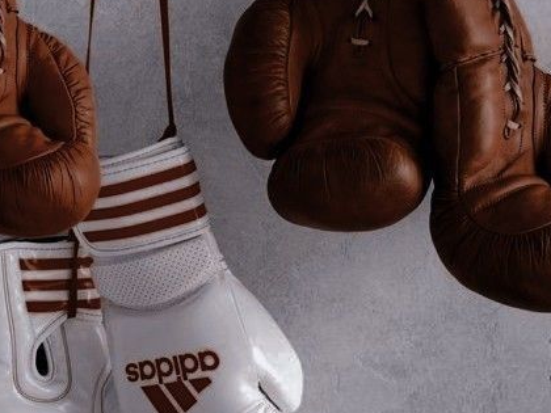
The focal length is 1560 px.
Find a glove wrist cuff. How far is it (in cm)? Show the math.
Location: (146, 202)
Edges: (88, 247), (194, 164)
Size in pixels = sqrt((194 - 88)**2 + (247 - 164)**2) = 135 px
Actual size ~ 11.0 cm
Depth = focal length * actual size / size in pixels = 1560 * 11.0 / 135 = 127.1 cm
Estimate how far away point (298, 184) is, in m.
1.194
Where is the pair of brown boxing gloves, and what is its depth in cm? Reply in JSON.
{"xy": [425, 108], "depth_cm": 122.2}
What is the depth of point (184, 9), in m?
1.396
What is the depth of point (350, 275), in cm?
140.0
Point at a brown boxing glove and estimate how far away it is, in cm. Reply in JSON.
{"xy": [343, 66], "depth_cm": 123.9}
